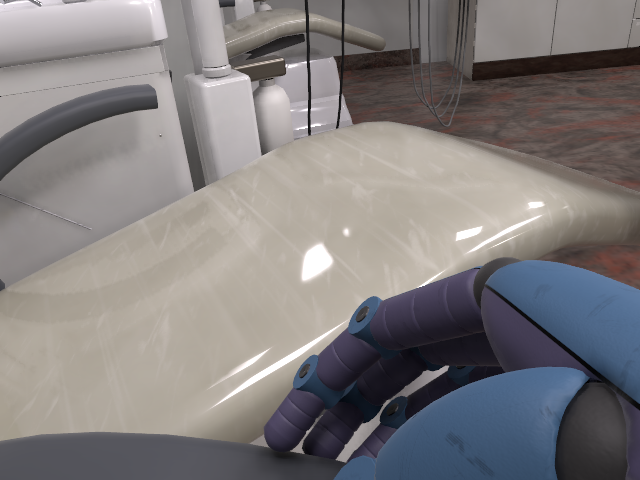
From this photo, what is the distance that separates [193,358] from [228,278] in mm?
110

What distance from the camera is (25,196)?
86.0 cm

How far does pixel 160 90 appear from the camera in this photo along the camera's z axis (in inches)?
33.70

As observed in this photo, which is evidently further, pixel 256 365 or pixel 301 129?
pixel 301 129

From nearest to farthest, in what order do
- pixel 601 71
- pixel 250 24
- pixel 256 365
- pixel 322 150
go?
pixel 256 365 < pixel 322 150 < pixel 250 24 < pixel 601 71

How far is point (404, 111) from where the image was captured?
2.587 meters

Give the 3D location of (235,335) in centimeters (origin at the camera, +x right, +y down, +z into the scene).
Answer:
(-7.9, 9.0, 49.8)

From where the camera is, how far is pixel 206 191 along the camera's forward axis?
76.5cm

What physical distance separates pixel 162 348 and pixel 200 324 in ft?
0.137

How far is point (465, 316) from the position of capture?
139 mm

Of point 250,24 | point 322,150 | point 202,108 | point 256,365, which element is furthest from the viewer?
point 250,24

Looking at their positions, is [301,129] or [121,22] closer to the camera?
[121,22]

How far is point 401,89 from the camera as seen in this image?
9.690 ft

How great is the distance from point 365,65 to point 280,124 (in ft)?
8.080

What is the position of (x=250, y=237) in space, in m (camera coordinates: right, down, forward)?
(-0.082, -0.003, 0.627)

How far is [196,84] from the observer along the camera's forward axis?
1.044 metres

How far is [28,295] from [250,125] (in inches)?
22.57

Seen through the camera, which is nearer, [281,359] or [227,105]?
[281,359]

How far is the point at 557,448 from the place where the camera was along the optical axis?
0.078 metres

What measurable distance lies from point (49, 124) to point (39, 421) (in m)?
0.396

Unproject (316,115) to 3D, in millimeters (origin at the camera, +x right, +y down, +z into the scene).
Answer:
(-16, -552, 2350)

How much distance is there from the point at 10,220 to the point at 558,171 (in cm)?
85.9

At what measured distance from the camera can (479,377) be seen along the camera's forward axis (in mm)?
179
